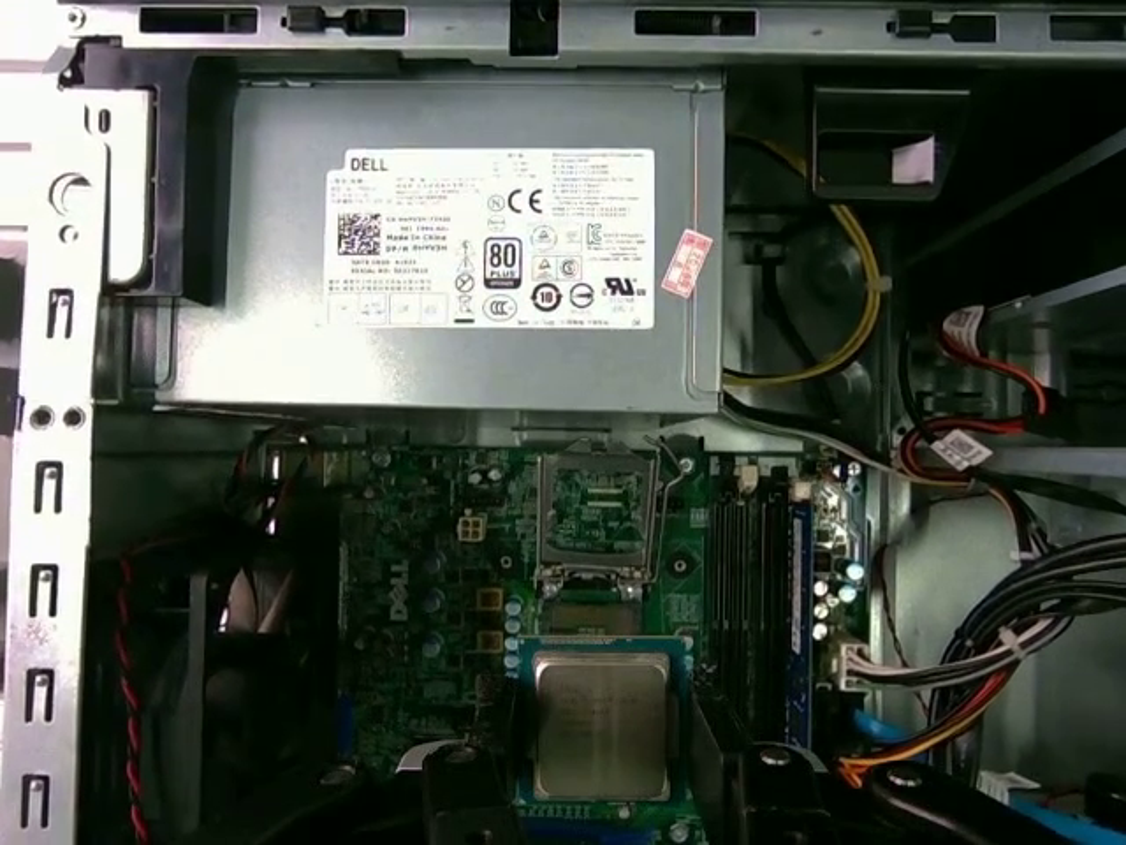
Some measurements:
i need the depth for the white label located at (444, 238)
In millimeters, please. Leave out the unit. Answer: 163
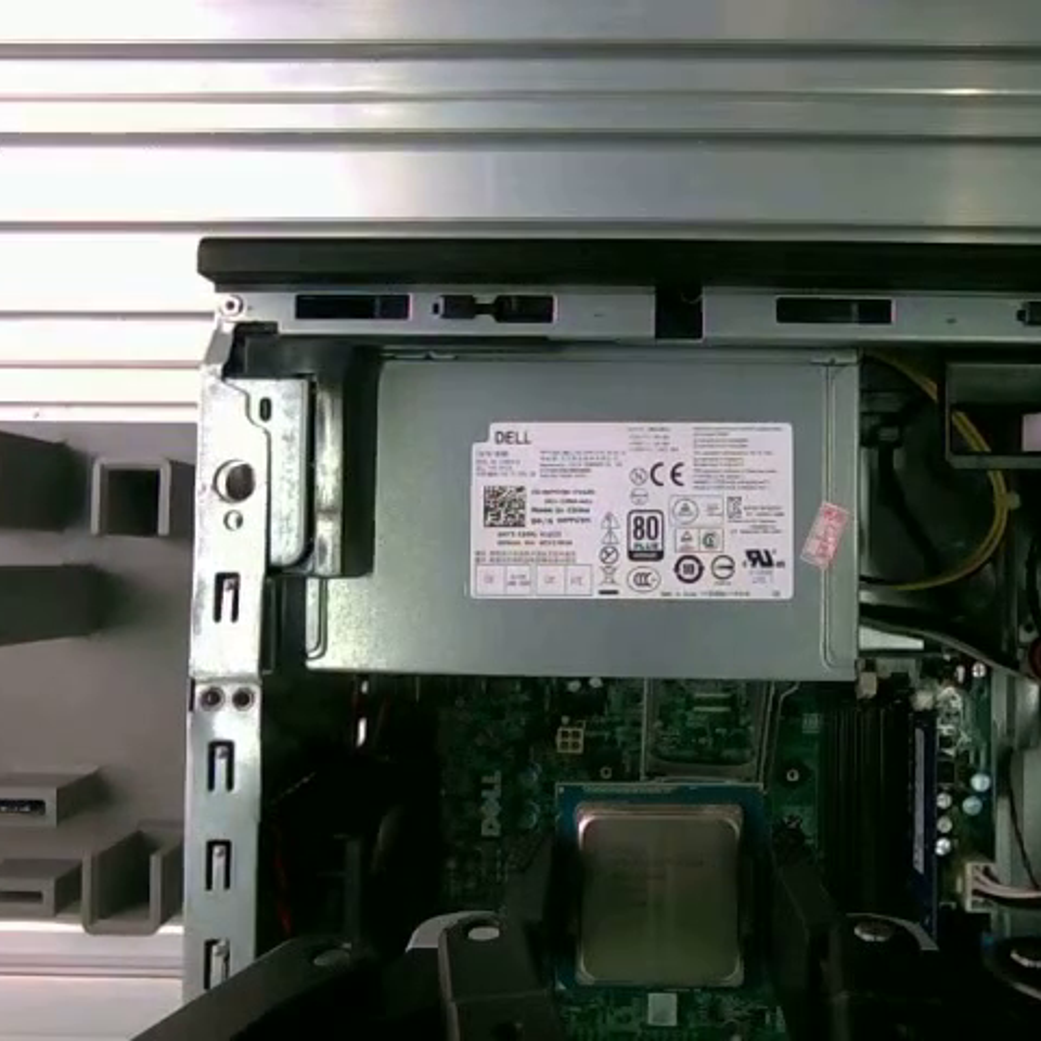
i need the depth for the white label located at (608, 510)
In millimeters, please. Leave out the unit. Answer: 207
